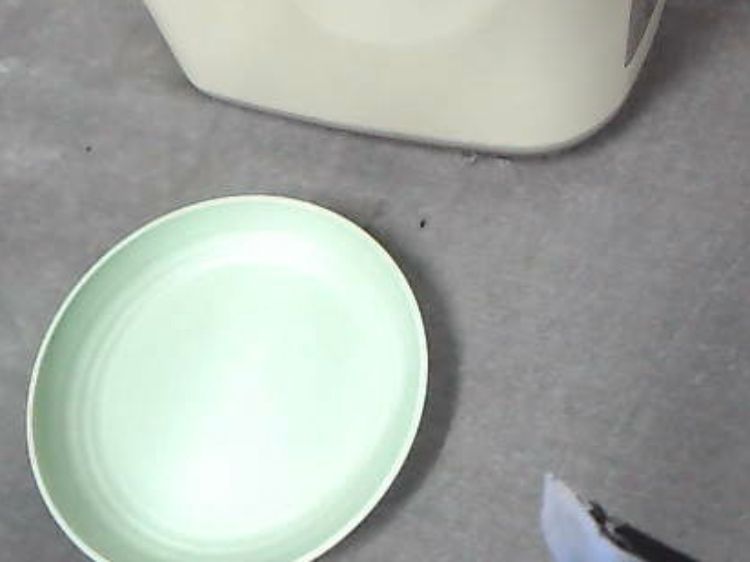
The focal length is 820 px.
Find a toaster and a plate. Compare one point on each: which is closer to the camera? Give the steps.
Toaster: at (483, 35), depth ≈ 32.6 cm
Plate: at (232, 368), depth ≈ 40.3 cm
Compare the depths: 32.6 < 40.3
Closer: toaster
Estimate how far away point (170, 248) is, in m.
0.42
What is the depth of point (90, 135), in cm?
49.7
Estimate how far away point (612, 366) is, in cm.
35.6
